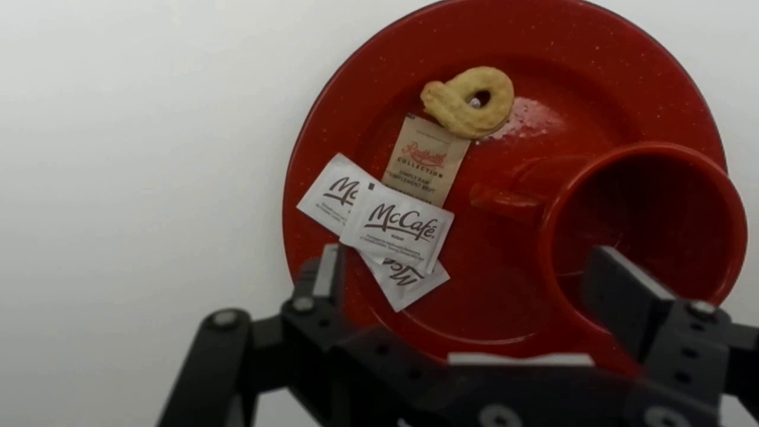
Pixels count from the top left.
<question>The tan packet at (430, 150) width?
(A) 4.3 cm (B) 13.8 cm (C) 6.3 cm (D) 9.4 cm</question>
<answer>A</answer>
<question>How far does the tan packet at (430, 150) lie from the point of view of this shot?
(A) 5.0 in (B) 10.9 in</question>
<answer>B</answer>
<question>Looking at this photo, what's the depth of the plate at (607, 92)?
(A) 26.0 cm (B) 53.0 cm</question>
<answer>A</answer>
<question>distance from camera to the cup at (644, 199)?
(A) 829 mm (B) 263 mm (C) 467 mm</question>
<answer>B</answer>
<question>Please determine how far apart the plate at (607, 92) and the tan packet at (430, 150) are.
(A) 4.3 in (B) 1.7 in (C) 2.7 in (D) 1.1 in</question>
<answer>A</answer>
